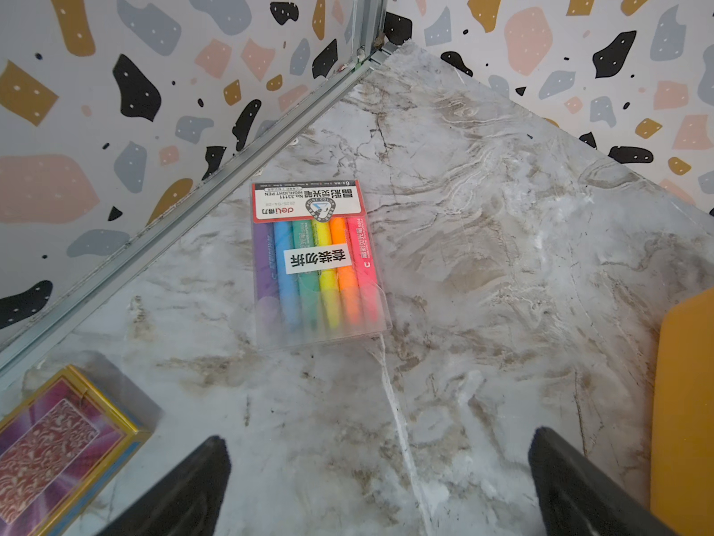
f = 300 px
Give me the range from the camera to the spot at column 112, row 50. Answer: 21 centimeters.
How far is the spot at column 625, row 225 from me, looking through this camera? Answer: 31 centimeters.
When you look at this picture and think about how far things are from the camera, which would you say is nearer, the spot at column 529, row 314 or the spot at column 55, row 484? Answer: The spot at column 55, row 484.
Which is nearest the camera out of the spot at column 54, row 385 and the spot at column 697, row 192? Answer: The spot at column 54, row 385.
Quick one: depth of the spot at column 316, row 257? Answer: 23 centimeters.
Please determine how far apart the spot at column 697, row 192 and the spot at column 55, row 484 are. Answer: 63 centimeters.
